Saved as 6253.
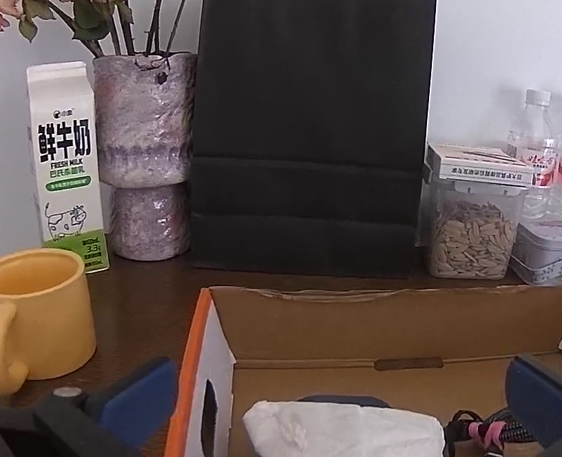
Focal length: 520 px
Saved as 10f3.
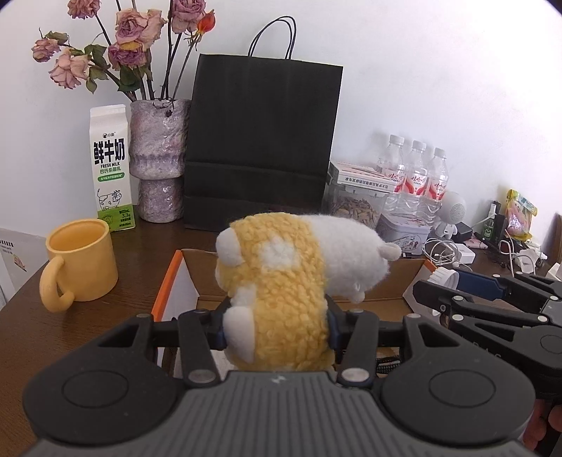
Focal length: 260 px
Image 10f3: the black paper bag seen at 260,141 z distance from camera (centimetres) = 42.5
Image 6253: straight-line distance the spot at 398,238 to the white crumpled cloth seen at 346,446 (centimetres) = 34.0
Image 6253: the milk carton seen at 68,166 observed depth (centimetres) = 51.4
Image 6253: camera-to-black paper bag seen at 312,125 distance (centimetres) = 53.8
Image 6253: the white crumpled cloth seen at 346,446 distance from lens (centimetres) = 25.3
